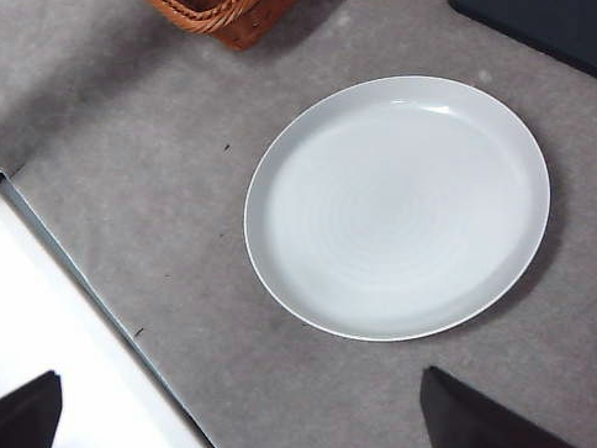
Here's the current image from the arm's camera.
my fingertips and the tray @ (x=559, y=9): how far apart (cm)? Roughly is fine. The tray @ (x=559, y=9) sits 38 cm from the gripper's fingertips.
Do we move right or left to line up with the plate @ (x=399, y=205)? From the hand's current position, the plate @ (x=399, y=205) is to the right.
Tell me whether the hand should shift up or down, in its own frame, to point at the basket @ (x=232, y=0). For pointing at the basket @ (x=232, y=0), the required vertical shift in the gripper's own frame is up.
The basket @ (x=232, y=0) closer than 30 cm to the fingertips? No.
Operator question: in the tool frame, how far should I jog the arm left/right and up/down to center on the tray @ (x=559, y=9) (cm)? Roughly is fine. The alignment correction needed for the tray @ (x=559, y=9) in gripper coordinates is 21 cm to the right and 9 cm up.
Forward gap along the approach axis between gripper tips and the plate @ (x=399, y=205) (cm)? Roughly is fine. Looking down the gripper's axis, the fingertips are behind the plate @ (x=399, y=205) by 24 cm.
